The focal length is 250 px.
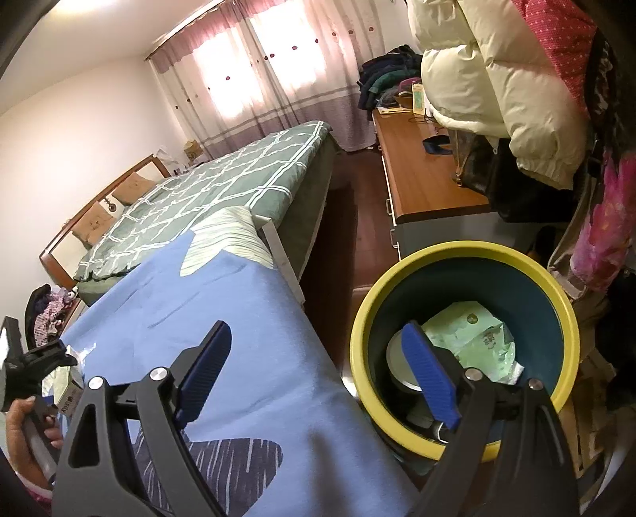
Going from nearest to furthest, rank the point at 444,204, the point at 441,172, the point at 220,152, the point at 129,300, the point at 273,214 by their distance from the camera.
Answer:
the point at 129,300
the point at 444,204
the point at 441,172
the point at 273,214
the point at 220,152

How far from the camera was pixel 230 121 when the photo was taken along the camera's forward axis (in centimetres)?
268.3

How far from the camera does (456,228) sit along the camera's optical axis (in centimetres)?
52.1

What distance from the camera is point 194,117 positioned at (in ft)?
8.685

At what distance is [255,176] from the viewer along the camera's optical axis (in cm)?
116.0

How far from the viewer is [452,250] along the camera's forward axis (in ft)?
0.830

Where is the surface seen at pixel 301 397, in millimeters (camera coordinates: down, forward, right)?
(91, 144, -10)

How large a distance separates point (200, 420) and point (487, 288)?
0.338 m

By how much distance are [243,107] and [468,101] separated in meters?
3.101

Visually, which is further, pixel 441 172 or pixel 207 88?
pixel 207 88

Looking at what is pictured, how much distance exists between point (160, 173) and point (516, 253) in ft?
10.984

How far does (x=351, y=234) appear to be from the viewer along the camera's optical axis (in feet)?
5.506

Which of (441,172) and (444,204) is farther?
(441,172)

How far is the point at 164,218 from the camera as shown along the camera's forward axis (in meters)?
1.349

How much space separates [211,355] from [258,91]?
3153 mm

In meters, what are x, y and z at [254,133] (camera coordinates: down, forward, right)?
(-1.624, 2.756, -0.785)

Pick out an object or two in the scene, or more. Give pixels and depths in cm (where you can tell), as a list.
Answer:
- wooden dresser (421, 179): 63.7 cm
- green packet (473, 342): 24.3 cm
- round lid (398, 358)
- yellow-rimmed teal bin (398, 278): 25.9 cm

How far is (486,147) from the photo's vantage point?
1.322 feet
